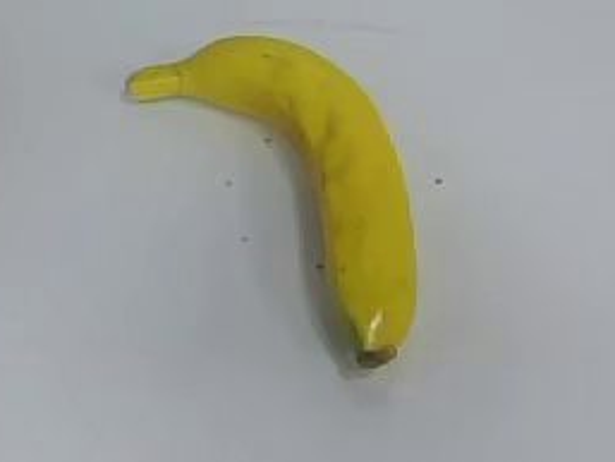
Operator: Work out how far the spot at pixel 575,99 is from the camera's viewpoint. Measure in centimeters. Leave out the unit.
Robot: 54.2
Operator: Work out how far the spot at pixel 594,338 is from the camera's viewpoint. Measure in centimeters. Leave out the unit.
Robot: 45.1
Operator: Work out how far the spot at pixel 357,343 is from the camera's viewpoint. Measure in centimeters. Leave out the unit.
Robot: 42.7
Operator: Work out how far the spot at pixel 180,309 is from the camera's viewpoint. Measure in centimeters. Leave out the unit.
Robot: 46.0
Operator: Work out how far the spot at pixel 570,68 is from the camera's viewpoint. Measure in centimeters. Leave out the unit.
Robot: 55.6
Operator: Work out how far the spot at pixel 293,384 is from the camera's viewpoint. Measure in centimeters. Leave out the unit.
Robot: 43.6
